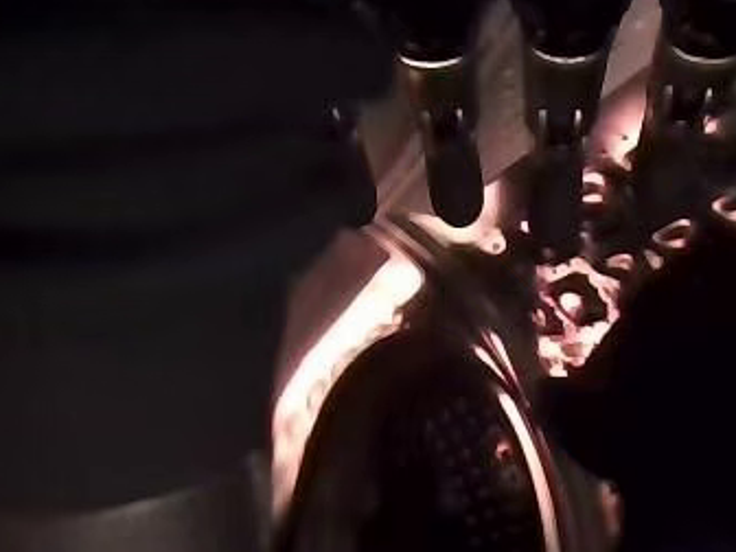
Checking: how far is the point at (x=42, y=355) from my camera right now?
6 cm.
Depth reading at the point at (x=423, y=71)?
13 cm.
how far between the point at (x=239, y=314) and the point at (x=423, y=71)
8 cm.
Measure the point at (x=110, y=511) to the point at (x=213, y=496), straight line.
1 cm.
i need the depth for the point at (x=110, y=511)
7 cm.
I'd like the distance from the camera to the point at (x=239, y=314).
6 cm.
